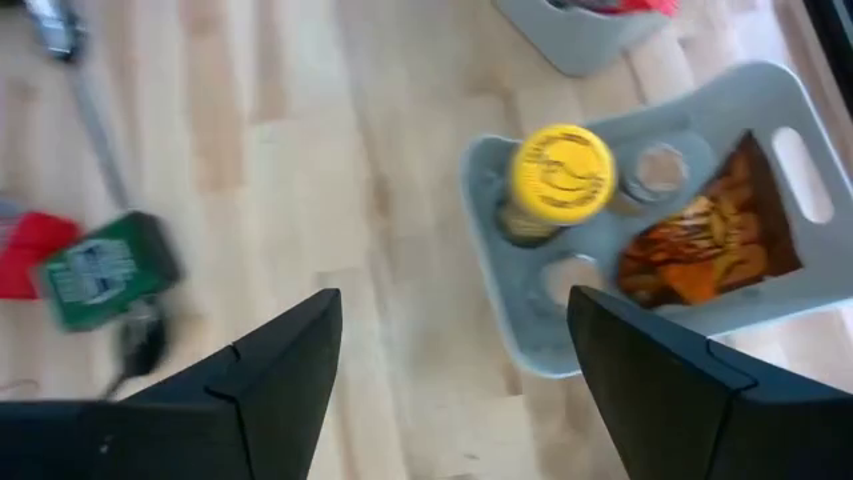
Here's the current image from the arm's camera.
Out of the yellow printed lid and the grey bin located at (579, 38), the one positioned closer to the gripper's fingertips is the yellow printed lid.
The photo shows the grey tray located at (753, 100), relative to the grey bin located at (579, 38), on the right.
